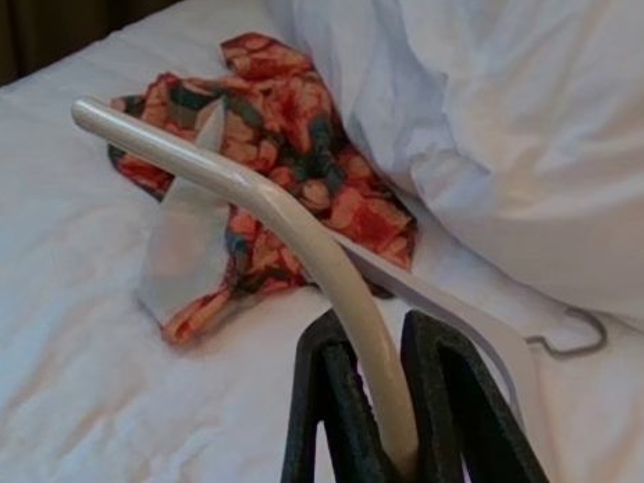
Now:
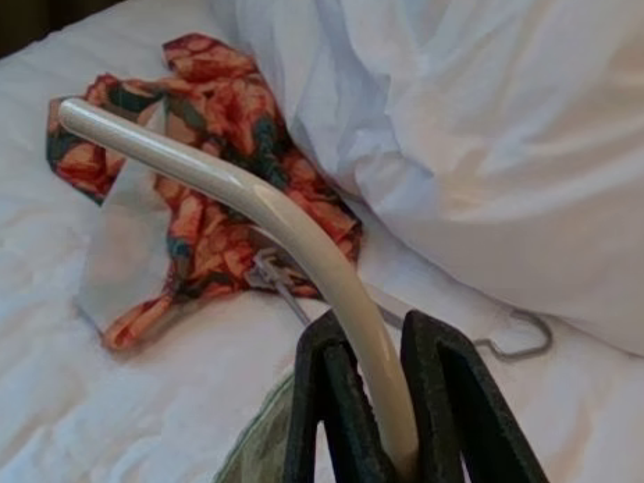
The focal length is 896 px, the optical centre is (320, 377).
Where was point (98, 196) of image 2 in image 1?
[158, 193]
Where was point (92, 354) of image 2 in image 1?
[152, 346]
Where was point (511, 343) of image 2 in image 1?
[564, 340]
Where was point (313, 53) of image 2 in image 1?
[370, 52]
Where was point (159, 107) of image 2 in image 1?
[218, 105]
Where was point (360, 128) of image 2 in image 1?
[417, 126]
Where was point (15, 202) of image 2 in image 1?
[79, 198]
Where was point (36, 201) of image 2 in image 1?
[99, 197]
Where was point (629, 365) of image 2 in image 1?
out of view
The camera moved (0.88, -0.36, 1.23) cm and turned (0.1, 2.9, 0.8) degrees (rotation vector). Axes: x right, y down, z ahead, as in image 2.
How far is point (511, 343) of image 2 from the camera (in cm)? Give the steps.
Match in image 1: (564, 340)
Lens distortion: small
With the camera's turn undone = (564, 340) rotated by (-0.1, -2.9, -0.8) degrees = (515, 339)
Parallax in x = 515 - 511 = 4 px, too small to triangulate
Estimated depth ~ 86.3 cm
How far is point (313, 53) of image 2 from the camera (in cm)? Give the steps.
Match in image 1: (370, 52)
Lens distortion: small
With the camera's turn undone = (370, 52) rotated by (-0.1, -2.9, -0.8) degrees = (320, 54)
Parallax in x = 320 - 313 = 7 px, too small to triangulate
Estimated depth ~ 94.8 cm
